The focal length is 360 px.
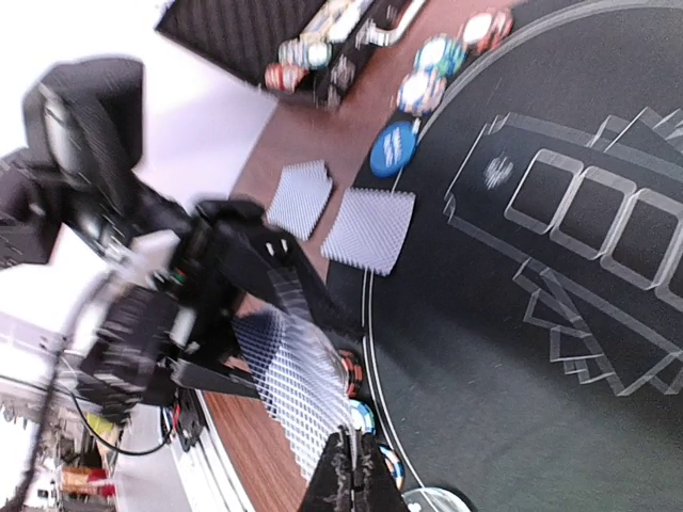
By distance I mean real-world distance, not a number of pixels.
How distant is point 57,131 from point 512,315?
258mm

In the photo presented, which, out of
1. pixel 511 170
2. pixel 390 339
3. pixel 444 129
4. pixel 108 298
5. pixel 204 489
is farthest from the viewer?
pixel 204 489

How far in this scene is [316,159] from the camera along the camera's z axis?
1.303ft

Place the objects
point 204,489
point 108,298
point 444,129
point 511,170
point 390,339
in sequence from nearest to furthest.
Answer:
point 108,298
point 511,170
point 390,339
point 444,129
point 204,489

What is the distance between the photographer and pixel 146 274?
0.140 meters

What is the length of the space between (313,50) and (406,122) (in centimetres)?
24.0

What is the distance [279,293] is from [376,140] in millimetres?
214

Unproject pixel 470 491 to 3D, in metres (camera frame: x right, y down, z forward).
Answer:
(0.070, 0.135, 0.167)

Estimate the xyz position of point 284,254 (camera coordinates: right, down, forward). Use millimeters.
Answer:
(-34, 1, 195)

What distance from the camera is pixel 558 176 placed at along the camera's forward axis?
0.627ft

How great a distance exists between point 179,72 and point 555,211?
56.9 centimetres

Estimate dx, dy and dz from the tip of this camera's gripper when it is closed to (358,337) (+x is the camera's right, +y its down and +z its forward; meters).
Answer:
(0.004, -0.011, 0.090)

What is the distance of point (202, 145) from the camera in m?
0.562

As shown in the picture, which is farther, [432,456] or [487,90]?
[487,90]

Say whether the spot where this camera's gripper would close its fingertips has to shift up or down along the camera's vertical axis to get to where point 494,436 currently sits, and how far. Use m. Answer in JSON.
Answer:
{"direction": "down", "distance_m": 0.047}

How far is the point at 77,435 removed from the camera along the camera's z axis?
0.975 meters

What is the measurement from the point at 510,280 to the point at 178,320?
0.598 feet

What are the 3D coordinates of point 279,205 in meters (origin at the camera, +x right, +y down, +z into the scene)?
(-0.079, -0.056, 0.414)

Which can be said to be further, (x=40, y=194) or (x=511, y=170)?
(x=511, y=170)

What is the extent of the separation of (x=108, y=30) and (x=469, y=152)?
553mm

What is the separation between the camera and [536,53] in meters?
0.224

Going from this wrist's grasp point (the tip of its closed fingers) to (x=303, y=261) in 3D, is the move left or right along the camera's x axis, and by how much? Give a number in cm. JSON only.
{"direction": "left", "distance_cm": 2.6}

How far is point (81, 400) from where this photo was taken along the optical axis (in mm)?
88

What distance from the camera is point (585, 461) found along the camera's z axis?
0.131 meters

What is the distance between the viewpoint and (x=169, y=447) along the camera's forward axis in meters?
0.448

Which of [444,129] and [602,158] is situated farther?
[444,129]

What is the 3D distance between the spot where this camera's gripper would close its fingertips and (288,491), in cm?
23.5
